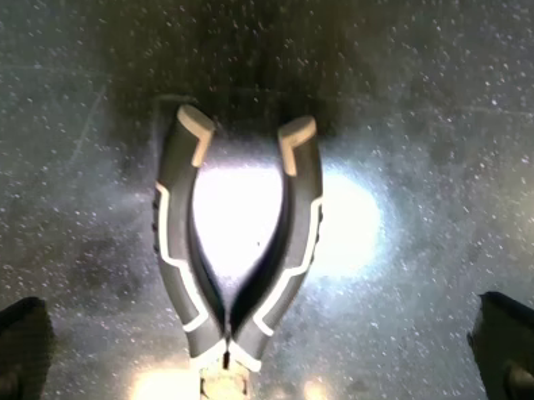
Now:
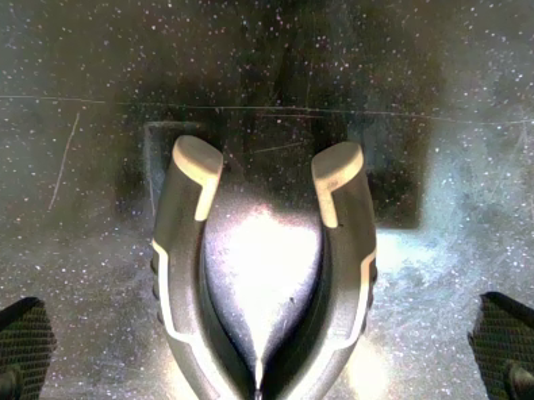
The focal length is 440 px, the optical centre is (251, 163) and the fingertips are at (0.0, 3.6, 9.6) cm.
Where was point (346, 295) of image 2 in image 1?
[300, 229]
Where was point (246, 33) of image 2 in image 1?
[236, 33]
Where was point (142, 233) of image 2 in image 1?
[145, 183]
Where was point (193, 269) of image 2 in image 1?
[187, 206]
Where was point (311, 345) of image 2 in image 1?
[273, 273]
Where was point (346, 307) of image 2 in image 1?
[300, 240]
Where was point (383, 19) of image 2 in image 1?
[333, 31]
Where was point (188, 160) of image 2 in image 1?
[190, 118]
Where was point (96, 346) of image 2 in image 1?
[96, 281]
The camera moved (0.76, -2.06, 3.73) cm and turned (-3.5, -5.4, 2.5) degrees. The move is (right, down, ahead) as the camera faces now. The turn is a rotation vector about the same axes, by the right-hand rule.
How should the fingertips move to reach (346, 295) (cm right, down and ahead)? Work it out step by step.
Same point in image 1: (300, 229)
Lens distortion: small
With the camera's turn undone = (300, 229) rotated by (3.5, 5.4, -2.5) degrees = (344, 199)
Disparity in y = 199 − 295 = -96 px
Pixels from centre = 199 − 163 = 36 px
Depth = (focal length × move down − pixels from centre × move ahead) / disparity = (440 × (-2.06) − 36 × 3.73) / (-96) = (-906.4 − 134.28) / (-96) = -1040.68 / (-96) = 10.8 cm
Right of the camera = (x − centre x) × depth / focal length = (346 − 251) × 10.8 / 440 = 2.3 cm
Down from the camera = (y − centre y) × depth / focal length = (295 − 163) × 10.8 / 440 = 3.2 cm
Offset = (right, down, depth) − fingertips = (2.3, 3.2, 10.8) − (0.0, 3.6, 9.6) = (2.3, -0.4, 1.2) cm
Between the fingers? maybe
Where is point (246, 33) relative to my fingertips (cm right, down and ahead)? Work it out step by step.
Same point in image 1: (236, 33)
Lens distortion: small
With the camera's turn undone = (236, 33) rotated by (3.5, 5.4, -2.5) degrees = (271, 3)
Disparity in y = 3 − 33 = -30 px
Pixels from centre = 3 − 163 = -160 px
Depth = (focal length × move down − pixels from centre × move ahead) / disparity = (440 × (-2.06) − (-160) × 3.73) / (-30) = (-906.4 − (-596.8)) / (-30) = -309.6 / (-30) = 10.3 cm
Right of the camera = (x − centre x) × depth / focal length = (246 − 251) × 10.3 / 440 = -0.1 cm
Down from the camera = (y − centre y) × depth / focal length = (33 − 163) × 10.3 / 440 = -3.0 cm
Offset = (right, down, depth) − fingertips = (-0.1, -3.0, 10.3) − (0.0, 3.6, 9.6) = (-0.1, -6.6, 0.7) cm
Between the fingers? no
